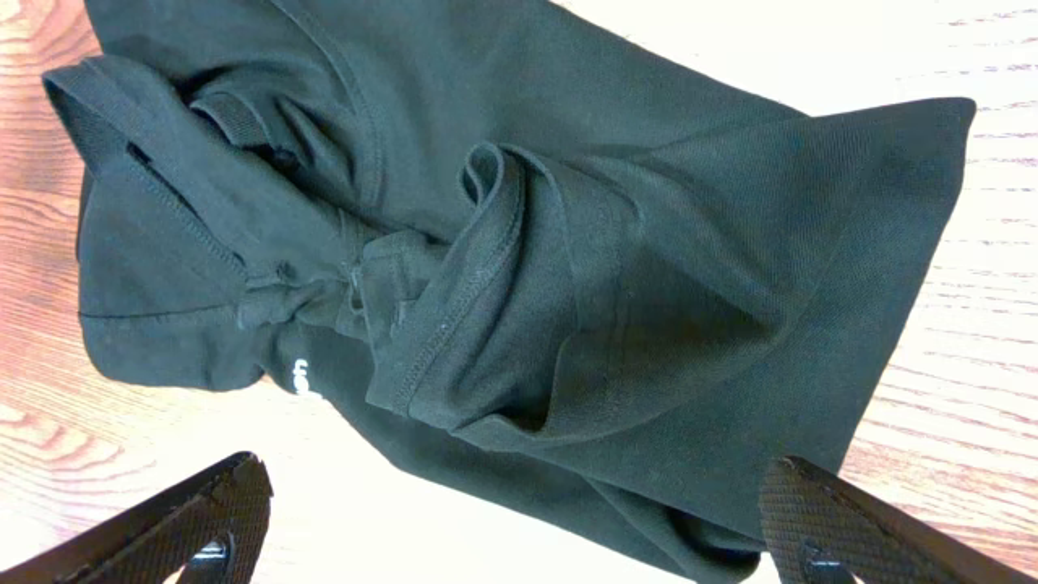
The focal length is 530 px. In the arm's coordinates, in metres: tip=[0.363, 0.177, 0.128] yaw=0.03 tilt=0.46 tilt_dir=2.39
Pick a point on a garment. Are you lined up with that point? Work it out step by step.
Garment: pixel (438, 208)
Spot straight below the gripper: (614, 348)
Offset right in the picture ≈ -0.083 m
Offset up in the picture ≈ 0.056 m
Picture right, in the arm's axes = (cos(yaw), sin(yaw)) = (cos(0.03), sin(0.03)) = (1.000, 0.030)
Picture up, in the arm's axes = (-sin(yaw), cos(yaw)) = (-0.030, 1.000)
Move = offset right × picture right + offset up × picture up = -0.083 × (1.000, 0.030) + 0.056 × (-0.030, 1.000) = (-0.085, 0.054) m
Goal = tip + move = (0.363, 0.177) + (-0.085, 0.054) = (0.278, 0.231) m
Length of the move = √((-0.085)² + 0.054²) = 0.101 m
Lined up (within 0.02 m)? 0.101 ≥ 0.02, so no
